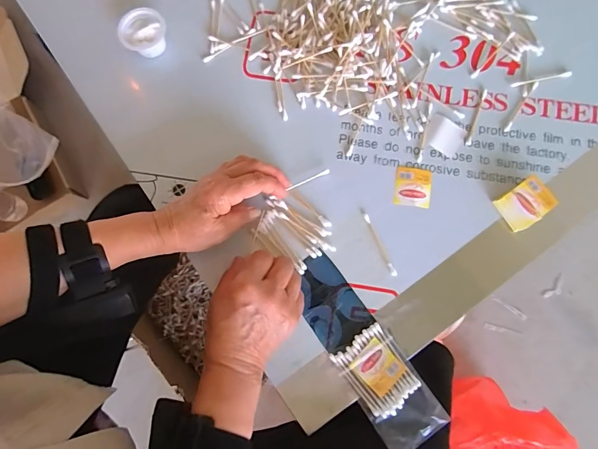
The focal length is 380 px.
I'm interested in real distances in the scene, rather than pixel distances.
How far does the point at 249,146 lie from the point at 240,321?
0.205 metres

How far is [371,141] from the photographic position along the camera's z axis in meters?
0.438

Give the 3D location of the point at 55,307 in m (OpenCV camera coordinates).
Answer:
(-0.218, 0.074, 0.340)

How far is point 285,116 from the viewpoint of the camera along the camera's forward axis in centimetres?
44.5

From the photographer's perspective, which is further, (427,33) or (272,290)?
(427,33)

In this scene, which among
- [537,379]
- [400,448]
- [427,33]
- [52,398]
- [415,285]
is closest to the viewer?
[52,398]

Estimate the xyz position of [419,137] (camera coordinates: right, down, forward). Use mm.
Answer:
(139, -100, 437)

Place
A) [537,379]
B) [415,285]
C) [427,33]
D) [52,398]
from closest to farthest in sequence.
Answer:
[52,398] → [415,285] → [427,33] → [537,379]

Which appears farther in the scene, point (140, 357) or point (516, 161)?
point (140, 357)

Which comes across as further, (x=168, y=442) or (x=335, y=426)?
(x=335, y=426)

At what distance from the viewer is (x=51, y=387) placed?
1.030ft

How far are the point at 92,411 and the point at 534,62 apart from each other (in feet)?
1.920

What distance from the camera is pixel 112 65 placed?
467 mm

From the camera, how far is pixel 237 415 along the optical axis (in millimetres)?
320

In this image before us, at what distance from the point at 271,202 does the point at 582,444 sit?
85.8cm

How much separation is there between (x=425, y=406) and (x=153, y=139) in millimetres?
415

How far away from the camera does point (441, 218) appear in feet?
1.378

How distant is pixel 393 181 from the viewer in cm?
42.9

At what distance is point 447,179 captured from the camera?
0.429 meters

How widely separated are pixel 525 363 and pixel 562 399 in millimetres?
91

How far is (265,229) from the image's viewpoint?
0.417m

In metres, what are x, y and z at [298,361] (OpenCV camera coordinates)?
(-0.001, 0.144, 0.397)

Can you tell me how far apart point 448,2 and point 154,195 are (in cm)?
42.0
